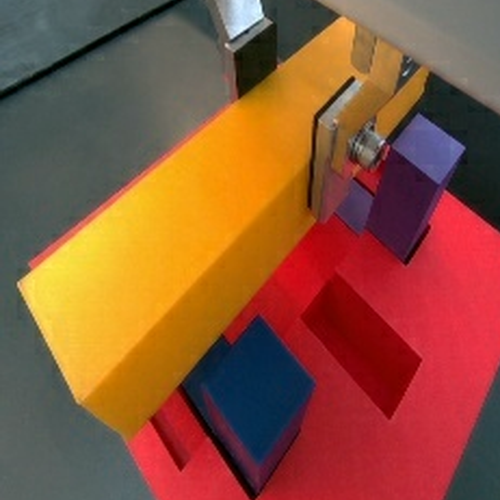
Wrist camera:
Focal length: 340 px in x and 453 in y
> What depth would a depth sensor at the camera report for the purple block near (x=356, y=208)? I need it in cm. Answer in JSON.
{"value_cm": 24.4}
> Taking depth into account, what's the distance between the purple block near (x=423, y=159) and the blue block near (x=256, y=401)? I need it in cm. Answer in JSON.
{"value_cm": 12.7}
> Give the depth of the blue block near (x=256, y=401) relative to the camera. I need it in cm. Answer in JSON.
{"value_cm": 11.8}
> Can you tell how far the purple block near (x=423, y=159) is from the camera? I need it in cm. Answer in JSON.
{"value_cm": 17.7}
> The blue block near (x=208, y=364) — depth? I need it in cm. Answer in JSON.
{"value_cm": 18.7}
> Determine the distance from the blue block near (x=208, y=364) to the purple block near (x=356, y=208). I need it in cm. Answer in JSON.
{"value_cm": 13.1}
